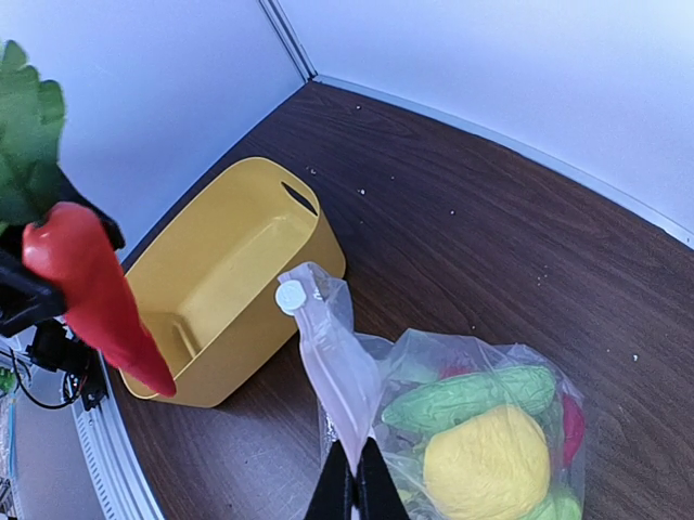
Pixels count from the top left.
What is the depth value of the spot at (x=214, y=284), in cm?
53.4 centimeters.

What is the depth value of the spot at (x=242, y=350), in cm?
38.2 centimeters.

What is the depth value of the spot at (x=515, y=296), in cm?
37.3 centimeters.

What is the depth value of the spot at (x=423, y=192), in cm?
48.8 centimeters.

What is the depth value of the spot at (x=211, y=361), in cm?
35.6 centimeters.

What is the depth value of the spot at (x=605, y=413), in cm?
27.6 centimeters.

